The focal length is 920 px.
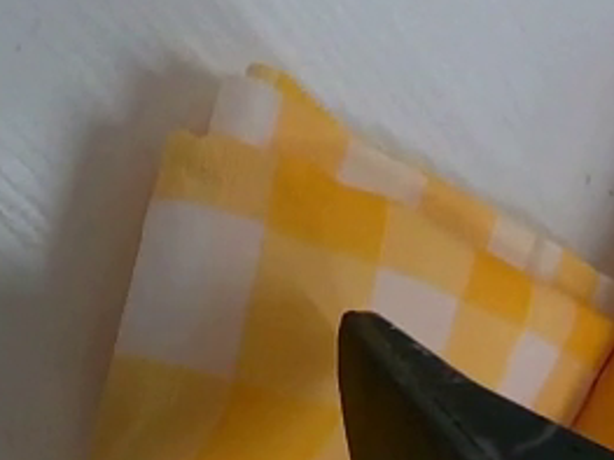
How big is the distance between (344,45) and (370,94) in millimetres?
12

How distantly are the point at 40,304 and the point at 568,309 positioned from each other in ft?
0.420

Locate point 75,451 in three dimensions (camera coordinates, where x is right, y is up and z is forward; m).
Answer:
(-0.043, -0.041, 0.165)

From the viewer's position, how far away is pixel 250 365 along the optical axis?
6.14 inches

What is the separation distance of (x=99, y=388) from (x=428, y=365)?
74 mm

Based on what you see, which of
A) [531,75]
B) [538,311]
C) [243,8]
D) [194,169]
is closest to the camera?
[194,169]

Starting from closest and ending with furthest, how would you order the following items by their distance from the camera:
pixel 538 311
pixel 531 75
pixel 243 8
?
pixel 243 8 → pixel 538 311 → pixel 531 75

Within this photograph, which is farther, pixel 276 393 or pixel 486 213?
pixel 486 213

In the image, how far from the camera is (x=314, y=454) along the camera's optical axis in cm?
16.5

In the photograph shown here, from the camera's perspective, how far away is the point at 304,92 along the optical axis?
0.621ft

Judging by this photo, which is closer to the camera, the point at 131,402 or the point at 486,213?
the point at 131,402

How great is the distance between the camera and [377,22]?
20.4cm

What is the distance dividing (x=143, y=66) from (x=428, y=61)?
0.241 feet

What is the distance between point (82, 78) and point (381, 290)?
6.7cm

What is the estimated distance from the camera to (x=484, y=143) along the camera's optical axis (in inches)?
8.90

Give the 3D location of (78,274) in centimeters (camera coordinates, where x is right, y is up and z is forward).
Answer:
(-4.2, -0.8, 16.4)

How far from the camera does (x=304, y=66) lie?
19.2 centimetres

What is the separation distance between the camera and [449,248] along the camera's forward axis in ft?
0.601

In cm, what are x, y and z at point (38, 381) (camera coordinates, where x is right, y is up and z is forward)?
(-4.8, -2.7, 16.0)

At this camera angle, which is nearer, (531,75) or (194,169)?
(194,169)

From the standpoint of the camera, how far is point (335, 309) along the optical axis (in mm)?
164

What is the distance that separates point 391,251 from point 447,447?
0.261 ft

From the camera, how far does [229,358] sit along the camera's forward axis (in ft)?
0.505
